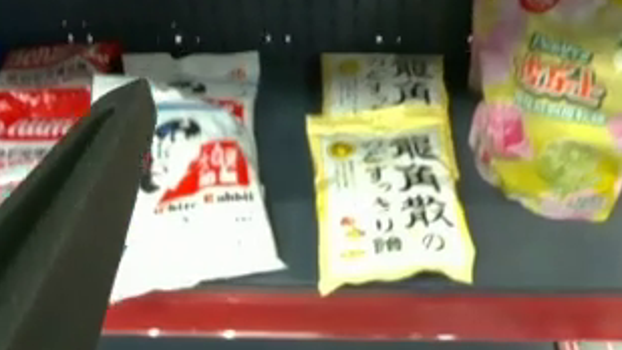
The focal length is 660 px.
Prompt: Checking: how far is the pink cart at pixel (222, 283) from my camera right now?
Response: I don't see the pink cart anywhere in the frame.

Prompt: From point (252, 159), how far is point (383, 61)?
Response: It comes to 15.7 centimeters.

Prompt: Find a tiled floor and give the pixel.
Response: I don't see a tiled floor.

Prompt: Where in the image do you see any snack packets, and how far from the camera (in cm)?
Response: (389, 190), 48.9 centimeters

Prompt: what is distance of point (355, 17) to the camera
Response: 57.2 centimeters, roughly.

